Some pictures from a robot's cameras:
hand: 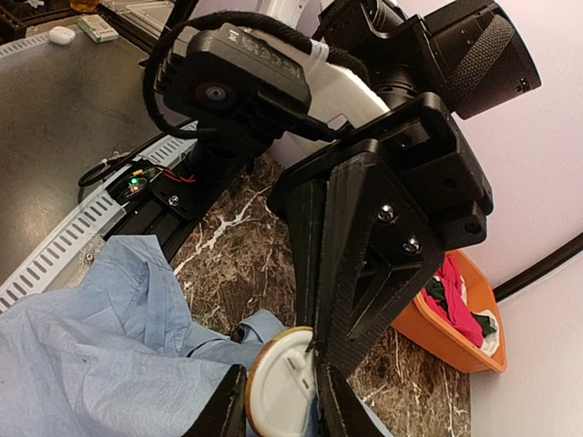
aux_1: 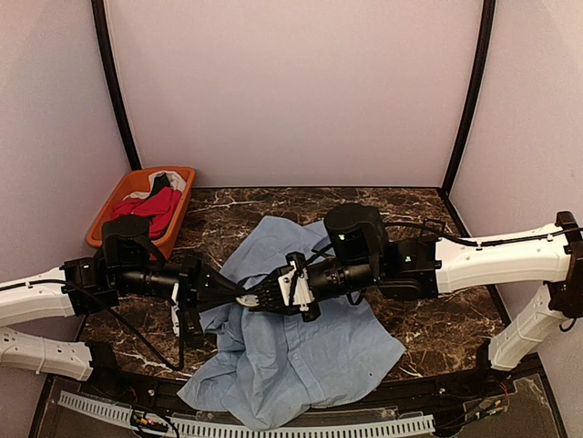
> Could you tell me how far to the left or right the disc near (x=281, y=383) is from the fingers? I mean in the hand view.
left 0.001 meters
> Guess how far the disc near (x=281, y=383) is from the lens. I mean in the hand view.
0.087 meters
